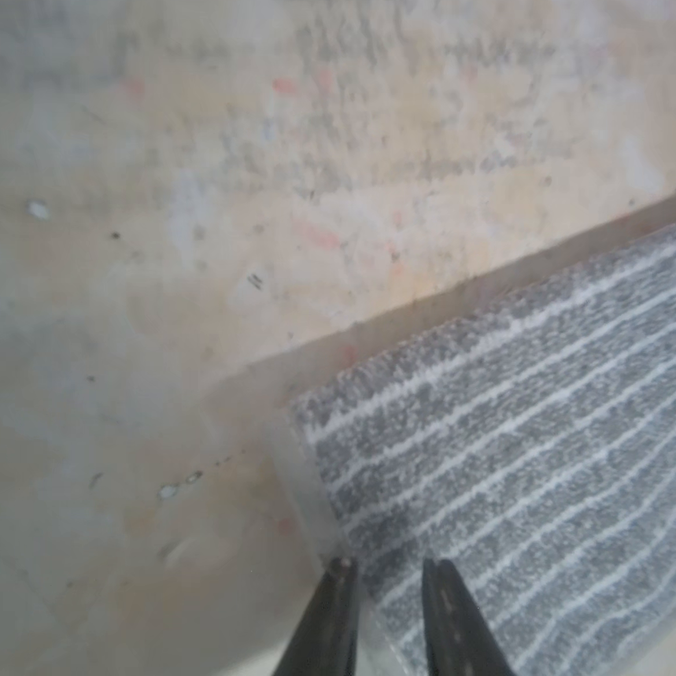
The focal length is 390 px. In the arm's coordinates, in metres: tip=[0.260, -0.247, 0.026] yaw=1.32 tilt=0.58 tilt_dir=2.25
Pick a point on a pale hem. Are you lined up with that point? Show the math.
Pale hem: pixel (310, 509)
Where the gripper would land: (364, 546)
Gap right in the image ≈ -0.013 m
Gap up in the image ≈ 0.010 m
Image right, in the arm's axes = (cos(yaw), sin(yaw)) = (cos(1.32), sin(1.32)) = (0.248, 0.969)
Image up, in the arm's axes = (-sin(yaw), cos(yaw)) = (-0.969, 0.248)
Move = gap right · image right + gap up · image up = -0.013 · (0.248, 0.969) + 0.010 · (-0.969, 0.248) = (-0.013, -0.010) m
New position = tip + move = (0.260, -0.247) + (-0.013, -0.010) = (0.247, -0.257) m
Distance to move = √((-0.013)² + (-0.010)²) = 0.016 m
Lined up (within 0.02 m)? 0.016 < 0.02, so yes
